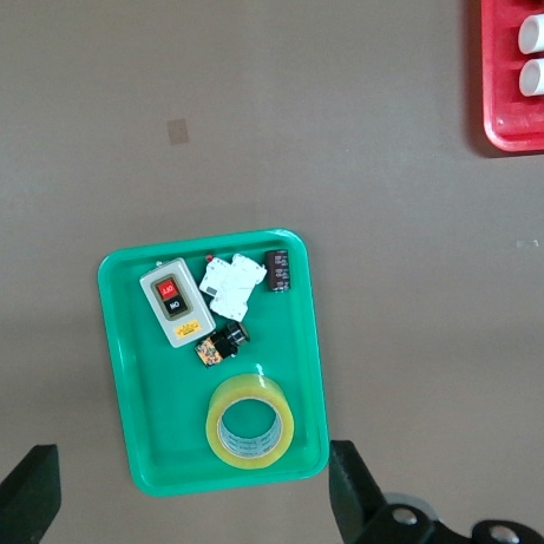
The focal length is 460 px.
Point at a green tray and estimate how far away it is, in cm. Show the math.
Position in the image: (165, 386)
Edge pixels: (198, 238), (232, 486)
Size in pixels = √((232 - 198)² + (486 - 238)²) = 250 px
Actual size ≈ 33.1 cm
Distance from the camera = focal length × actual size / size in pixels = 460 × 33.1 / 250 = 60.9 cm
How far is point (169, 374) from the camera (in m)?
0.615
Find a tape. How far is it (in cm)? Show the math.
Position in the image: (249, 453)
Edge pixels: (250, 374), (250, 469)
Size in pixels = 469 - 374 = 95 px
Actual size ≈ 11.8 cm
Distance from the camera = focal length × actual size / size in pixels = 460 × 11.8 / 95 = 57.1 cm
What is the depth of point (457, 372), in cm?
61.6
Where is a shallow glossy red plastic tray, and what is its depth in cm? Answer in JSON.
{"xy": [519, 125], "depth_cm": 58.0}
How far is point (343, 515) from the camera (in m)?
0.131
